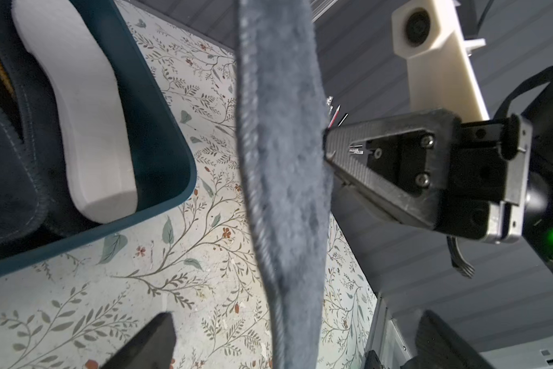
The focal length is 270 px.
**As seen by the hand camera, should the hand move up or down to line up on the insole at pixel (x=57, y=38)?**
up

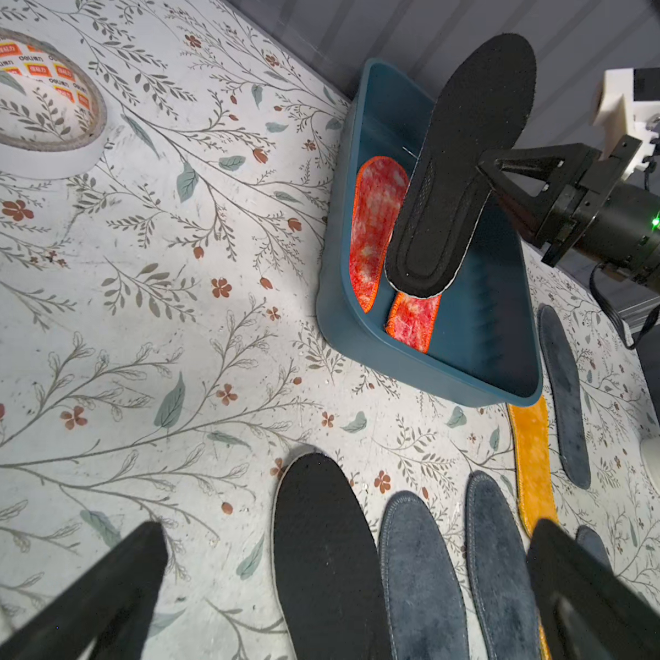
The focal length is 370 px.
**As seen by the hand camera, should the hand move up or down to line up on the black insole at pixel (x=483, y=108)?**
up

